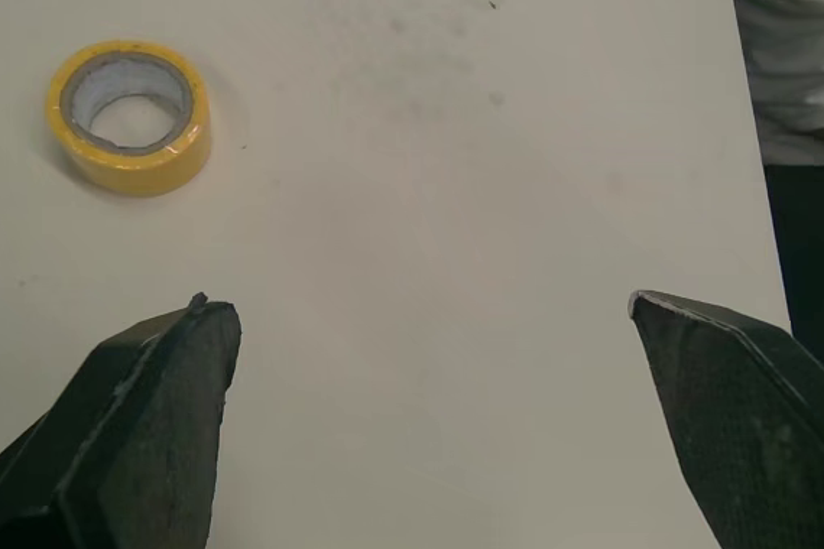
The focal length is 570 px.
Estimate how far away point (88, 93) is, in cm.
17.5
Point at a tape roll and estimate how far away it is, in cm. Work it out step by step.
Pixel: (106, 71)
Endpoints: (128, 42), (128, 194)
Size in the image = 194 - 42 = 152 px
Physical size ≈ 4.9 cm
Depth = focal length * physical size / size in the image = 570 * 4.9 / 152 = 18.4 cm
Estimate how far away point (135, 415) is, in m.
0.062
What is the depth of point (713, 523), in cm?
7.6
